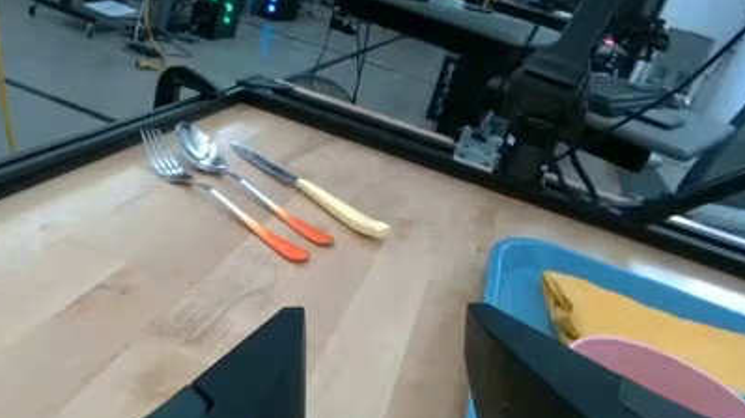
Question: Tell me whether the jaws would still fall short of the knife once pushed 0.7 meters along their axis. (yes/no)
Answer: no

